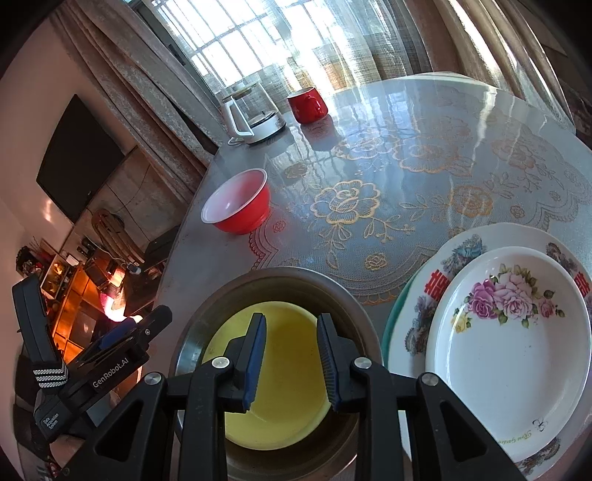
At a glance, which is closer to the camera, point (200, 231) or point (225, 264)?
point (225, 264)

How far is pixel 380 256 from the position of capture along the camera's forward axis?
0.209m

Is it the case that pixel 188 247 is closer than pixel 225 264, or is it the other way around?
pixel 225 264

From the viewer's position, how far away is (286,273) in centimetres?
17.5

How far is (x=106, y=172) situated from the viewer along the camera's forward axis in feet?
3.375

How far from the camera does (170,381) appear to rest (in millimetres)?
70

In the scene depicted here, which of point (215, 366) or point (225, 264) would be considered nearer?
point (215, 366)

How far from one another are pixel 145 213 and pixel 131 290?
56.7cm

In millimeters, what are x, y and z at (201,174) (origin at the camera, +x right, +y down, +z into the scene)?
(-483, -451, 1104)

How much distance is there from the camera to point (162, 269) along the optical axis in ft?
4.291

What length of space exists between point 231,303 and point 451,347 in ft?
0.581

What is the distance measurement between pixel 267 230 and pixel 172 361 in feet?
0.681

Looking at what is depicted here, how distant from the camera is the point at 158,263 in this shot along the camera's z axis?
1.262 m

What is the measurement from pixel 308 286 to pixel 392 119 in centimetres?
41.2

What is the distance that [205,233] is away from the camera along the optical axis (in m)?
0.391

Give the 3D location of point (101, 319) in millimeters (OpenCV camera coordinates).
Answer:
(-2190, 711, 1862)

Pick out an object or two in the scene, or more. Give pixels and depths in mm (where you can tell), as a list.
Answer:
- small floral plate (511, 355)
- large plate (437, 274): 135 mm

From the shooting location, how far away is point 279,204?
1.110ft
